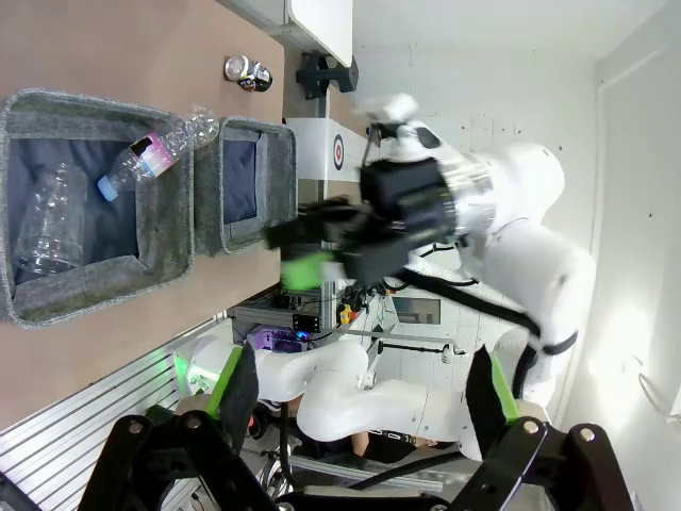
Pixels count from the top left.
For this image, determine the depth of point (306, 424). No need to be exact.
Roughly 699 millimetres.
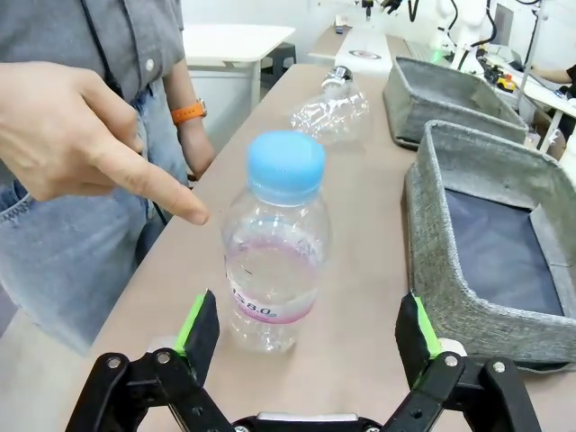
For this image, determine the depth of point (344, 343). No need to be exact.
Roughly 240 millimetres.
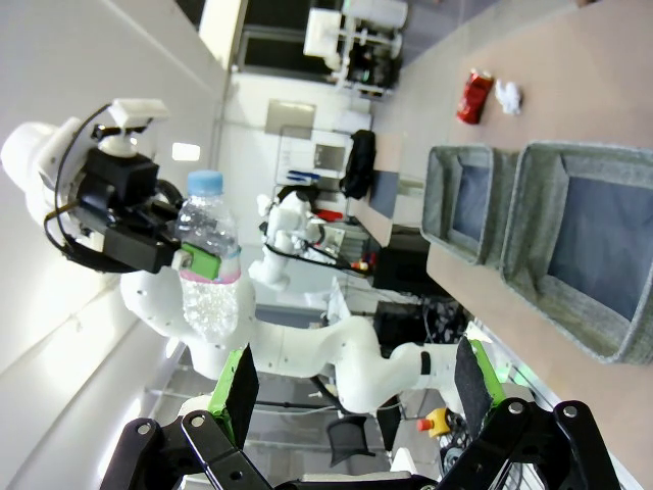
For this image, determine the depth of point (36, 47). No need to be exact.
Roughly 1293 millimetres.
